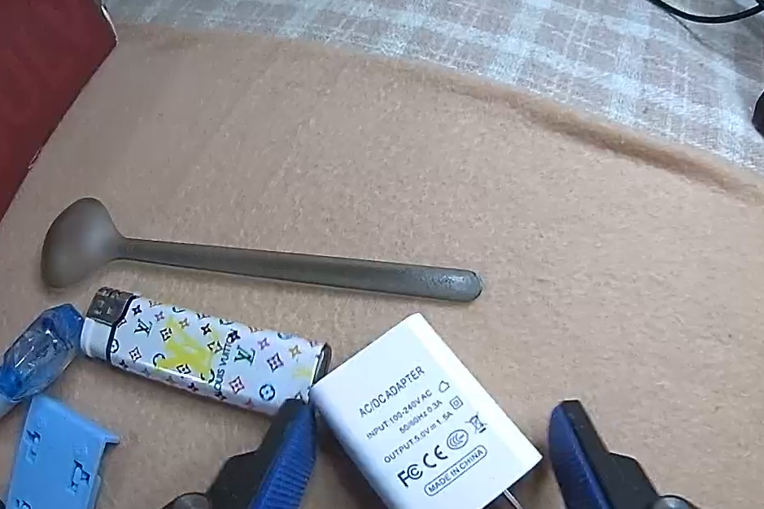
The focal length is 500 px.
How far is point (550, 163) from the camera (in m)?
0.168
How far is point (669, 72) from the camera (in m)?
0.191
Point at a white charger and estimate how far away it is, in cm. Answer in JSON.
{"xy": [430, 440], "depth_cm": 10.9}
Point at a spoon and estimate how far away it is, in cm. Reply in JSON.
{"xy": [82, 238], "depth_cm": 15.1}
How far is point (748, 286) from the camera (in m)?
0.149
